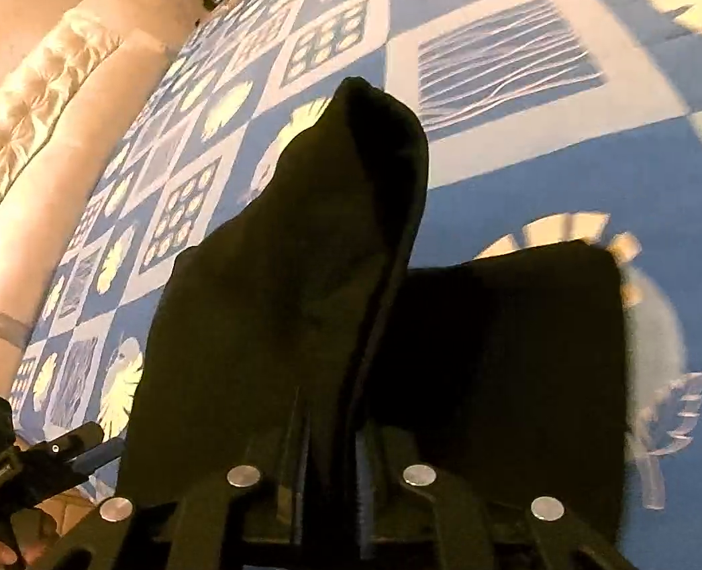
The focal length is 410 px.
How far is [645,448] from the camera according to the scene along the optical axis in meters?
0.14

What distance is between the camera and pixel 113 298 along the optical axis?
0.61 metres

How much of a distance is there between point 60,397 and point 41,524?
0.46m

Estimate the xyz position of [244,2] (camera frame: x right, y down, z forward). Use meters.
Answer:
(-0.424, -1.176, 1.374)

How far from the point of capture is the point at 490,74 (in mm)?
301

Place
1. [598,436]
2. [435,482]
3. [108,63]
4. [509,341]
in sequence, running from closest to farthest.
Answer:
1. [435,482]
2. [598,436]
3. [509,341]
4. [108,63]

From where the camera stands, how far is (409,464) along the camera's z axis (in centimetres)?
7.7

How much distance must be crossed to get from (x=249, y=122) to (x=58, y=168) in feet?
3.17

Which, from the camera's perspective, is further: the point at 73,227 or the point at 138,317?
the point at 73,227

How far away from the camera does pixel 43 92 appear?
1.08 meters

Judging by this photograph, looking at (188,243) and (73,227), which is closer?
(188,243)

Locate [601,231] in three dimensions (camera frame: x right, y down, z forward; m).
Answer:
(0.136, -0.029, 0.193)

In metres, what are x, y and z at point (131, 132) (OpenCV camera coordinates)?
(-0.765, -0.542, 1.230)

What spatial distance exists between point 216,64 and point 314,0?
38.0cm

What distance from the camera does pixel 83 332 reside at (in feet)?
2.12

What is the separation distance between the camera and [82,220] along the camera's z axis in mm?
1092

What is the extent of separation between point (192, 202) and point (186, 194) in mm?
54

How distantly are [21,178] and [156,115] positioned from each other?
510 millimetres

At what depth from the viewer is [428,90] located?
1.114 feet

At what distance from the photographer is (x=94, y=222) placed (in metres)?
0.98

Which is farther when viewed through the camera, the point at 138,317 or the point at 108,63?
the point at 108,63

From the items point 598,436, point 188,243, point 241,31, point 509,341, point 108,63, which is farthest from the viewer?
point 108,63
